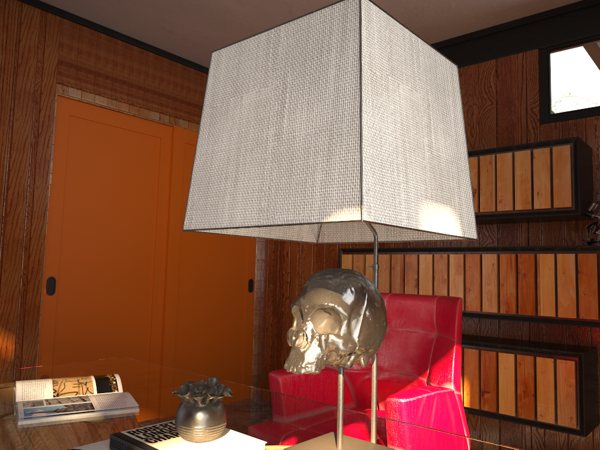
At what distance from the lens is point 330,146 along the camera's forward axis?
603mm

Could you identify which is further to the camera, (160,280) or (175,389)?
(160,280)

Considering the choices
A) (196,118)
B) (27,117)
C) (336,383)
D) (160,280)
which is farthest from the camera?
(196,118)

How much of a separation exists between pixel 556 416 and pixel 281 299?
2.18 meters

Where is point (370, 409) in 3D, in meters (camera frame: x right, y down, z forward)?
(0.30, 0.78, 2.21)

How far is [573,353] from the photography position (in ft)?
8.23

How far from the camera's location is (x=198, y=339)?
3.86m

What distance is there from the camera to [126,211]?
11.4ft

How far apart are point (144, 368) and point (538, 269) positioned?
194 centimetres

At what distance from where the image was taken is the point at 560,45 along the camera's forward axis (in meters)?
2.96

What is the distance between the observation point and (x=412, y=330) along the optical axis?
225 cm

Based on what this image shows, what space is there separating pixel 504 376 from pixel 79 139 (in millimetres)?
2833

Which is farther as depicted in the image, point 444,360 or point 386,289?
point 386,289

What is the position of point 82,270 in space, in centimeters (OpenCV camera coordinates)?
(-135, 28, 324)

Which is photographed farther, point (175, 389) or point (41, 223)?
point (41, 223)

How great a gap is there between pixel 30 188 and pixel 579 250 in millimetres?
2955

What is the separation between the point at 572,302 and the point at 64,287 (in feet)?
9.24

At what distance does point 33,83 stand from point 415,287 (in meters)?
2.52

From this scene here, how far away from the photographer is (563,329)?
2.81m

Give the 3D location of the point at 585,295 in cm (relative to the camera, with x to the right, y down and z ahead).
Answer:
(136, 34, 248)

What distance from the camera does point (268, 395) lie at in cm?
169

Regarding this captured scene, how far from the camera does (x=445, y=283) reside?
2.94 m

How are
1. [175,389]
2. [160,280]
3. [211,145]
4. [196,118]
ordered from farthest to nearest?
[196,118]
[160,280]
[175,389]
[211,145]
